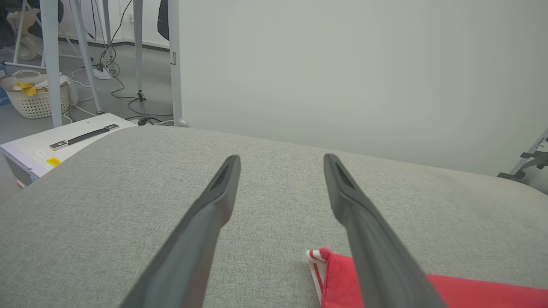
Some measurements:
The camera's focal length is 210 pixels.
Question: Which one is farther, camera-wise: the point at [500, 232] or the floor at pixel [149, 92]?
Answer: floor at pixel [149, 92]

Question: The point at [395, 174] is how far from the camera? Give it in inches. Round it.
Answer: 16

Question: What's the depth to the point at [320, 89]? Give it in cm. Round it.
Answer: 58

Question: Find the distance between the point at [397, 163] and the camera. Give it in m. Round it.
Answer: 0.45

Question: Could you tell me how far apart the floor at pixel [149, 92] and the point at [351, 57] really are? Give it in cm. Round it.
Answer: 128

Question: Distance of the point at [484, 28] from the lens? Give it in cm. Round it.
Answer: 47

